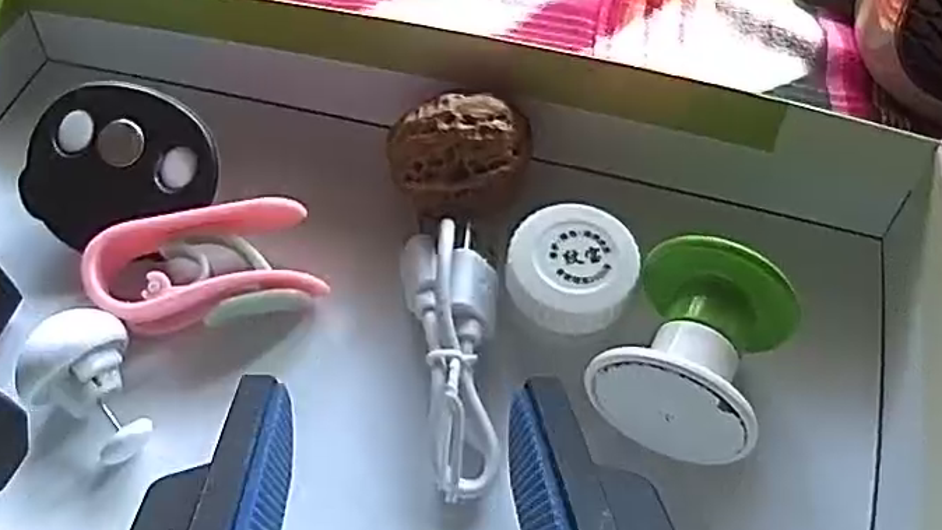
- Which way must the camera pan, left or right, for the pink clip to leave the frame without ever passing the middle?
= right
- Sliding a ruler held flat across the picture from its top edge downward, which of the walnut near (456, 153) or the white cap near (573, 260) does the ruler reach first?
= the walnut
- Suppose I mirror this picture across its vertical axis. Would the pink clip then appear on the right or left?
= right
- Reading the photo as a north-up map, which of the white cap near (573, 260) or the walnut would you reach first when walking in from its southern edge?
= the white cap
